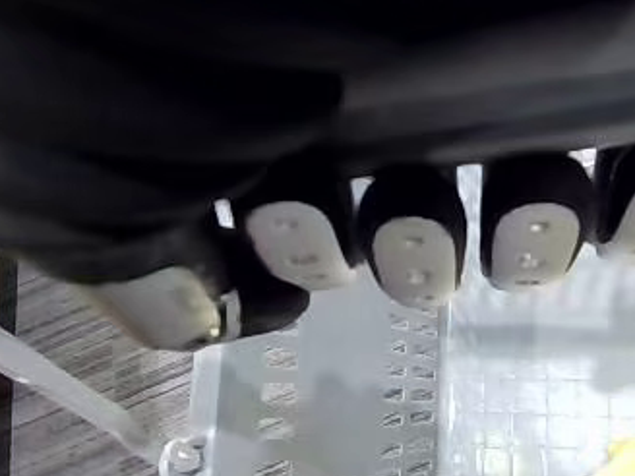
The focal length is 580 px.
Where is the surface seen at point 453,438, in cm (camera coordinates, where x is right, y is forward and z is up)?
(7.9, 32.1, -11.5)

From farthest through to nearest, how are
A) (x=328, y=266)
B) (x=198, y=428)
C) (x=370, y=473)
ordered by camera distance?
(x=370, y=473) → (x=198, y=428) → (x=328, y=266)

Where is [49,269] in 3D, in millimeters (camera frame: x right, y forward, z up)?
(-33, 81, -4)

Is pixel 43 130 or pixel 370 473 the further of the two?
pixel 370 473

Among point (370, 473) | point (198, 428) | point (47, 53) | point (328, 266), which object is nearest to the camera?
point (47, 53)

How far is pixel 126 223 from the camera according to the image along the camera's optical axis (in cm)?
7.1

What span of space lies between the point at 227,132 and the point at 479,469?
298mm

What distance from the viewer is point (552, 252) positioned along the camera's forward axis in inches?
3.21

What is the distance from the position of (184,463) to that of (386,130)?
149mm

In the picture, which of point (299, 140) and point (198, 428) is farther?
point (198, 428)

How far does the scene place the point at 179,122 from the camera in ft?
0.20

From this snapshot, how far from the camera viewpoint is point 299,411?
226 mm

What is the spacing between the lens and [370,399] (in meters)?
0.27

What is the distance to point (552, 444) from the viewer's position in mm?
302

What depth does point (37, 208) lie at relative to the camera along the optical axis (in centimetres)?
6.8

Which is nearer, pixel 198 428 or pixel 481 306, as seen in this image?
pixel 198 428

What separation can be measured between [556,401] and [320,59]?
0.30 m

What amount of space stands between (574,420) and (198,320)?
0.28m

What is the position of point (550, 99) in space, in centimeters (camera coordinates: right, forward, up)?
(2.6, 6.4, 1.5)

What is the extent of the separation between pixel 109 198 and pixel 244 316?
0.108 ft

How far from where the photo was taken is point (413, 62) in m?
0.07

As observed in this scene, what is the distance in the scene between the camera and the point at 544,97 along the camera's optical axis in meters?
0.06
